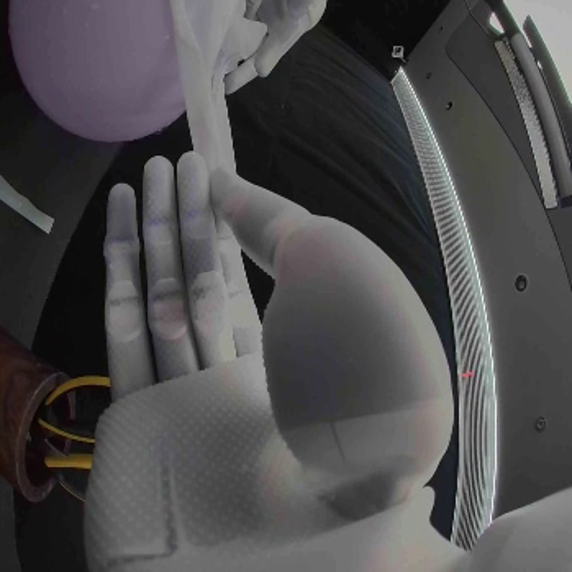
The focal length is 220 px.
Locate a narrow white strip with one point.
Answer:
(9, 187)

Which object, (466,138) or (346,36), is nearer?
(466,138)

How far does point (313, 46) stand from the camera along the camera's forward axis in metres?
1.295

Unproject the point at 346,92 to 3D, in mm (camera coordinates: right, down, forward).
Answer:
(440, -1067, 1267)

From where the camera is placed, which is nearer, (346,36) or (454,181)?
(454,181)

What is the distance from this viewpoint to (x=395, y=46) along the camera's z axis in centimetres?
161.2

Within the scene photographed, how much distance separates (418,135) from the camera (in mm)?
1555

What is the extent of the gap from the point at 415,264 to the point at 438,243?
42.3 centimetres

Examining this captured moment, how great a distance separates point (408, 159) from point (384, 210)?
71.9 centimetres

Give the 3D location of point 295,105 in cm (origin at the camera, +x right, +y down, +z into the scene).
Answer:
(5.6, -72.3, 95.9)

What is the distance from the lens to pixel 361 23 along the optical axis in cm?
150.9

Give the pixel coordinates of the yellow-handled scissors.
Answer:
(66, 425)

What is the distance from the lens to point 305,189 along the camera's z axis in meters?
0.838

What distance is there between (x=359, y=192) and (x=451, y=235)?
805 mm

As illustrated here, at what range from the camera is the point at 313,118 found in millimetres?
995

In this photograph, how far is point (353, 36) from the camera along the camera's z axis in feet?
5.344

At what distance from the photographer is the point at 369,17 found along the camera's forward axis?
1.443 meters

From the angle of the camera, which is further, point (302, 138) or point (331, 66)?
point (331, 66)

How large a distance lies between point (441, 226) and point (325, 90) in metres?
1.086
